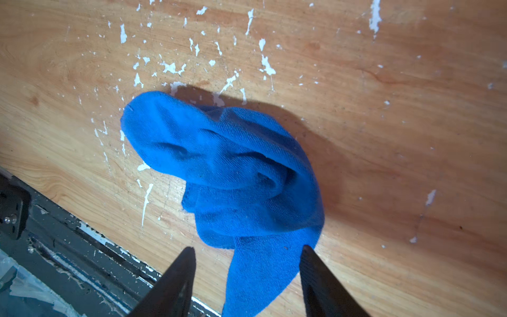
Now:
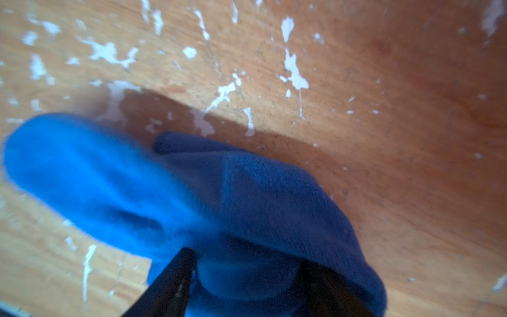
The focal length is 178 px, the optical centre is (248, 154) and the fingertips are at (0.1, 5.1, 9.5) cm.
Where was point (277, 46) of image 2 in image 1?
[257, 53]
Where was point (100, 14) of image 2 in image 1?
[169, 50]
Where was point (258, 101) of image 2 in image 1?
[248, 84]
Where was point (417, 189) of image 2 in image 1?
[350, 129]
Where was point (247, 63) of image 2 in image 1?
[241, 64]
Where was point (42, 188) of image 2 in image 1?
[136, 132]
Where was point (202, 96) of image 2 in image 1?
[218, 85]
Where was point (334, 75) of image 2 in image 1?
[289, 64]
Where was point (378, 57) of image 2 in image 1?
[313, 52]
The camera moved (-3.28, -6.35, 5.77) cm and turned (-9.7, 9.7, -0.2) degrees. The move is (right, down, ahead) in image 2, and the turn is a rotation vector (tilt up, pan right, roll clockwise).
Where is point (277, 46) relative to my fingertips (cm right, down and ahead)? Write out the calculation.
Match in image 1: (257, 53)
Lens distortion: small
Corrected for the turn = (257, 53) rotated by (9.7, -9.7, 0.2) degrees = (226, 8)
Disparity in x = 226 - 277 = -51 px
Pixels from centre = 226 - 248 = -22 px
Depth = (focal length × move right - pixels from centre × move ahead) / disparity = (178 × (-3.28) - (-22) × 5.77) / (-51) = (-583.84 - (-126.94)) / (-51) = -456.9 / (-51) = 9.0 cm
Right of the camera ≈ 1.5 cm
Down from the camera ≈ -5.1 cm
From the fingertips = (right, down, depth) - fingertips = (1.5, -5.1, 9.0) - (0.1, 5.1, 9.5) = (1.4, -10.2, -0.5) cm
Is that point where the fingertips would close? no
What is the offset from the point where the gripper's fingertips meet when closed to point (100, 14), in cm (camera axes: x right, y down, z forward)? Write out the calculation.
Match in image 1: (169, 50)
Lens distortion: small, but non-square pixels can throw off triangulation
Depth ≈ 9.7 cm
Right of the camera ≈ -8.0 cm
Down from the camera ≈ -7.1 cm
From the fingertips = (right, down, depth) - fingertips = (-8.0, -7.1, 9.7) - (0.1, 5.1, 9.5) = (-8.1, -12.2, 0.2) cm
Is that point where the fingertips would close? no
